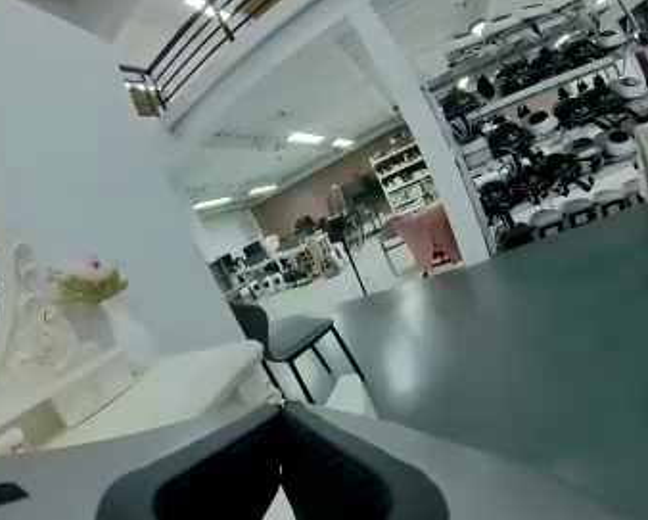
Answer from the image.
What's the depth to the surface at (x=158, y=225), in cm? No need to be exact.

around 88 centimetres

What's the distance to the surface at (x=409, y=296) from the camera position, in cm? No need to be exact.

around 234 centimetres

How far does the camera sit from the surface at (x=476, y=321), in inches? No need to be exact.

around 61 inches

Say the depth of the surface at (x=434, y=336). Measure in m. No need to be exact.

around 1.60 metres

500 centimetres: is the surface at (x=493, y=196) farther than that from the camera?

no

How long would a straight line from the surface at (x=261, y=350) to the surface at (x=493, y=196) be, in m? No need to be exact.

around 2.30 metres

